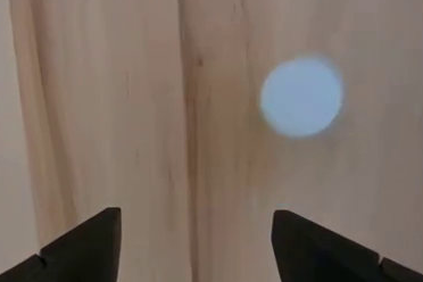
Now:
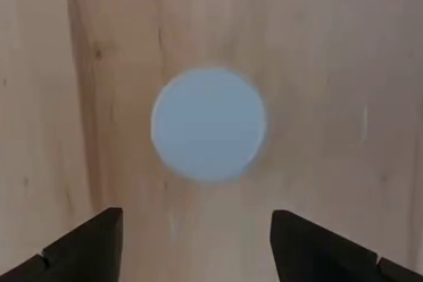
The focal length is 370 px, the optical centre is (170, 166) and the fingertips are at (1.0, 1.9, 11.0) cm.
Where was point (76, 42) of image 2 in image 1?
[184, 54]
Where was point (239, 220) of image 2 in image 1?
[310, 196]
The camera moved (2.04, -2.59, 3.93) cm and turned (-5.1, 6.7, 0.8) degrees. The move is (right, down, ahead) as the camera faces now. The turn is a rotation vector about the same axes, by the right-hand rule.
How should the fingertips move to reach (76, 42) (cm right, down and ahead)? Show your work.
In image 1: (184, 54)
Lens distortion: small
Corrected for the turn = (184, 54) rotated by (5.1, -6.7, -0.8) degrees = (139, 17)
Shift in x = 139 - 76 = 63 px
Pixels from centre = 139 - 170 = -31 px
Depth = (focal length · move right - pixels from centre · move ahead) / shift = (370 · 2.04 - (-31) · 3.93) / 63 = (754.8 - (-121.83)) / 63 = 876.63 / 63 = 13.9 cm
Right of the camera = (x - centre x) · depth / focal length = (76 - 170) · 13.9 / 370 = -3.5 cm
Down from the camera = (y - centre y) · depth / focal length = (42 - 166) · 13.9 / 370 = -4.7 cm
From the fingertips = (right, down, depth) - fingertips = (-3.5, -4.7, 13.9) - (1.0, 1.9, 11.0) = (-4.5, -6.6, 2.9) cm
Would the fingertips close on that exact spot? no
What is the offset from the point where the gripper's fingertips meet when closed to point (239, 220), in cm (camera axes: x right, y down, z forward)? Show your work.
In image 1: (310, 196)
Lens distortion: small
Corrected for the turn = (310, 196) rotated by (5.1, -6.7, -0.8) degrees = (262, 161)
Shift in y = 161 - 220 = -59 px
Pixels from centre = 161 - 166 = -5 px
Depth = (focal length · move down - pixels from centre · move ahead) / shift = (370 · (-2.59) - (-5) · 3.93) / (-59) = (-958.3 - (-19.65)) / (-59) = -938.65 / (-59) = 15.9 cm
Right of the camera = (x - centre x) · depth / focal length = (239 - 170) · 15.9 / 370 = 3.0 cm
Down from the camera = (y - centre y) · depth / focal length = (220 - 166) · 15.9 / 370 = 2.3 cm
From the fingertips = (right, down, depth) - fingertips = (3.0, 2.3, 15.9) - (1.0, 1.9, 11.0) = (2.0, 0.4, 4.9) cm
Would the fingertips close on that exact spot? no
